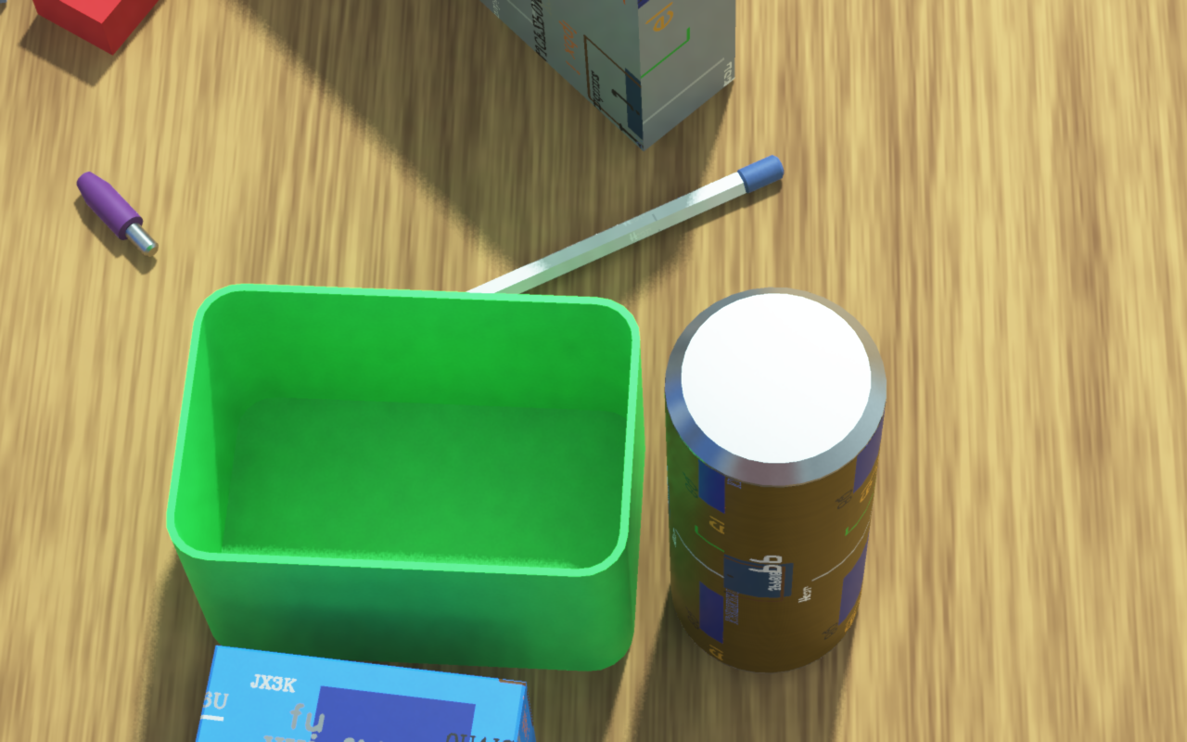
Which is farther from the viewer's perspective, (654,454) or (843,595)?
(654,454)

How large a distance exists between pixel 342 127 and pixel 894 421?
0.634ft

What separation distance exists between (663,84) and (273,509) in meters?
0.169

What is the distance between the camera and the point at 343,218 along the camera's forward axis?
850 millimetres

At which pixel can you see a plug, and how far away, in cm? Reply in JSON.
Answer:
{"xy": [116, 212], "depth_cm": 84.3}

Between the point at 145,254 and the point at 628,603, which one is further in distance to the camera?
the point at 145,254

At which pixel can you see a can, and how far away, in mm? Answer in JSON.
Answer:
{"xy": [771, 475], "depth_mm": 662}

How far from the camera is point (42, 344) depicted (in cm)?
83.4

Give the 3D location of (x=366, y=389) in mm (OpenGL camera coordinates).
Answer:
(-65, -5, -811)

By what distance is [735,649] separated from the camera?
76.3 cm

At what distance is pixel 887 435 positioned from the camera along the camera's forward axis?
811mm

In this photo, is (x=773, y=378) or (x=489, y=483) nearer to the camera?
(x=773, y=378)

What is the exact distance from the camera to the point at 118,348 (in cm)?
83.3

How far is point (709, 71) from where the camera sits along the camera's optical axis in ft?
2.787

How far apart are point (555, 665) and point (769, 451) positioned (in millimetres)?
142

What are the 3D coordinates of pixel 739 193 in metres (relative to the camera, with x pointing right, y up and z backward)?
(0.044, 0.053, -0.843)

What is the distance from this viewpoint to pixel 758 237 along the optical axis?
0.841 m

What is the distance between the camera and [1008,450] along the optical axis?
2.649 ft

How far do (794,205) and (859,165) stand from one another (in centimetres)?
2.4
